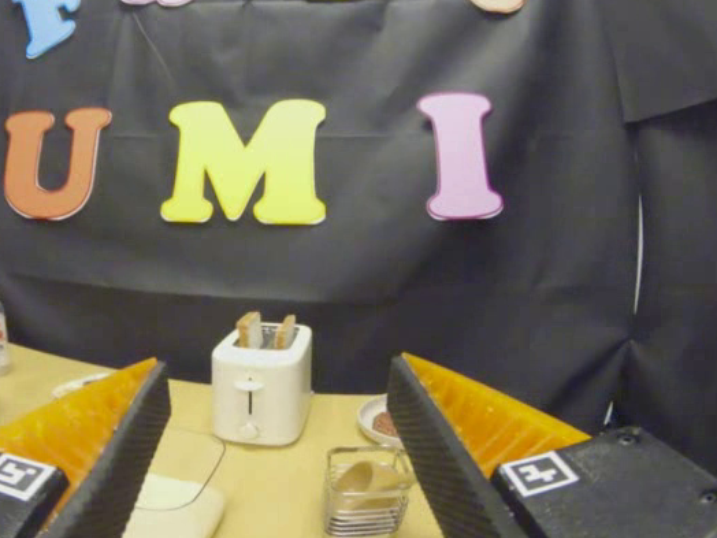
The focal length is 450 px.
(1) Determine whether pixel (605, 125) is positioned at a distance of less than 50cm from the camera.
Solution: No.
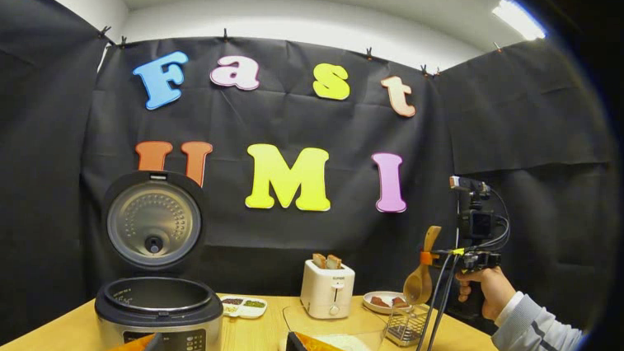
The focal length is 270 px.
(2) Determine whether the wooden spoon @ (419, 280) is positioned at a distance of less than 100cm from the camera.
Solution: Yes.
